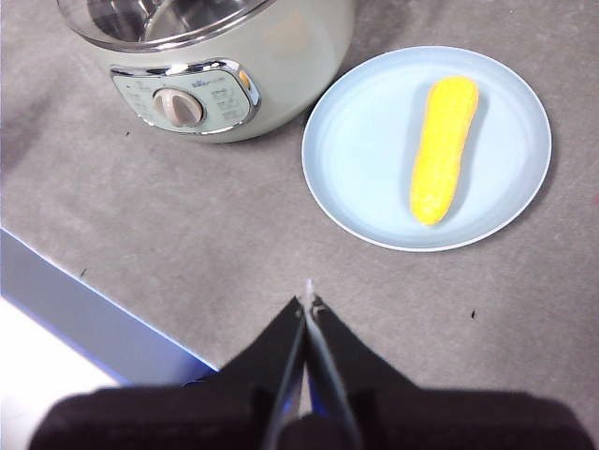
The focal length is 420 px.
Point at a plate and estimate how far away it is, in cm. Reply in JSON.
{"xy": [356, 159], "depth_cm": 38.2}
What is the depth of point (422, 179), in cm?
33.1
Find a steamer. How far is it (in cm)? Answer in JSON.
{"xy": [282, 66], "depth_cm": 34.3}
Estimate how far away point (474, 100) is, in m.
0.353
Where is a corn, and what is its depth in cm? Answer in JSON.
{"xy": [442, 149], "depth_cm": 33.3}
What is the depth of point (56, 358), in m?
0.373
